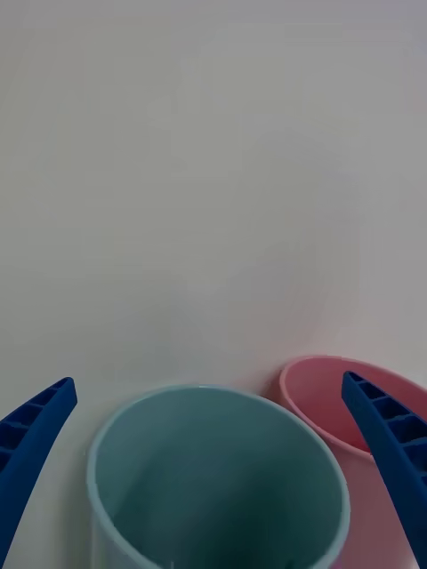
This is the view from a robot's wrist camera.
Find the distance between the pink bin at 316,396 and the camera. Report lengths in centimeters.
37.9 centimeters
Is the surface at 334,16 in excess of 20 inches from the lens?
No
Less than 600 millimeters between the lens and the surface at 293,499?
Yes
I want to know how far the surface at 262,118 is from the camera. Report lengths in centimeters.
25.8 centimeters
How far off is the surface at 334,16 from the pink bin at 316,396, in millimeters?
346 millimeters
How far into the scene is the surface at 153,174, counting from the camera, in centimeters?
22.6 centimeters
